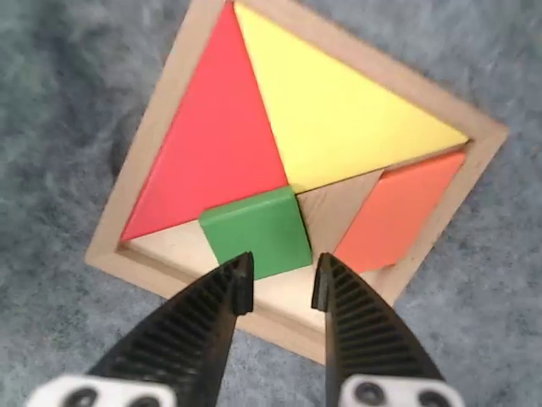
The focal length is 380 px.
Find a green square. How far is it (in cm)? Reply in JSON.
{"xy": [254, 234], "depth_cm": 14.8}
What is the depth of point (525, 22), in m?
0.140
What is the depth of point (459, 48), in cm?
14.2
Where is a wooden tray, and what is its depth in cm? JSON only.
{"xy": [146, 143], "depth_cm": 14.2}
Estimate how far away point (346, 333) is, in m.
0.092
